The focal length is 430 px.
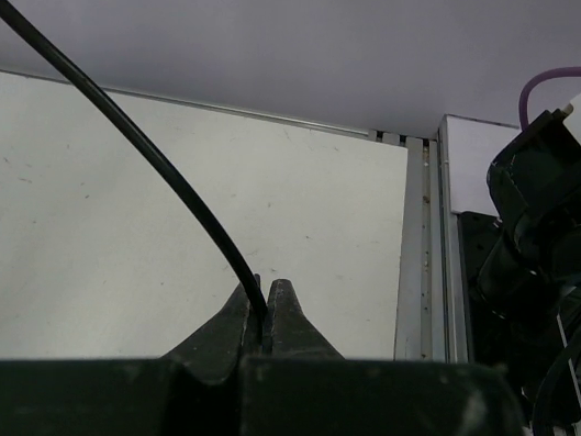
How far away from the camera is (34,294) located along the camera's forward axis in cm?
32.4

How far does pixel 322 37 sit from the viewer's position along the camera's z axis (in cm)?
53.3

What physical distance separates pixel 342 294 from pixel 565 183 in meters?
0.175

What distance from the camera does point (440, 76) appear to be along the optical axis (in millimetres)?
538

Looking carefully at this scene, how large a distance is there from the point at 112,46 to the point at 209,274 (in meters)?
0.407

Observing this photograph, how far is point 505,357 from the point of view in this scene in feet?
1.008

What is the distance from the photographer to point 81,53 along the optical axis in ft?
1.991

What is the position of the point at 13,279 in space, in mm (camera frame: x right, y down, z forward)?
(-219, 49, 332)

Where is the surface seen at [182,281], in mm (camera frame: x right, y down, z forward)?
(-87, 52, 346)

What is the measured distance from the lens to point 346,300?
0.345 metres

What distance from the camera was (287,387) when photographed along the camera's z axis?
0.106 ft

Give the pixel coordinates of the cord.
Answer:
(146, 148)

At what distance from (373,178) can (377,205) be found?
45mm

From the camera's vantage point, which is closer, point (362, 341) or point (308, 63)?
point (362, 341)

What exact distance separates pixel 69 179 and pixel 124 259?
0.130 meters

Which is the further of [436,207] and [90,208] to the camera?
[436,207]

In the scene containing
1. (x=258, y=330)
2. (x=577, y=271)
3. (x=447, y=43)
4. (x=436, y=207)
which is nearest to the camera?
(x=258, y=330)

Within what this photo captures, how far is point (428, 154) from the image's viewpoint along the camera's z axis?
0.547 metres
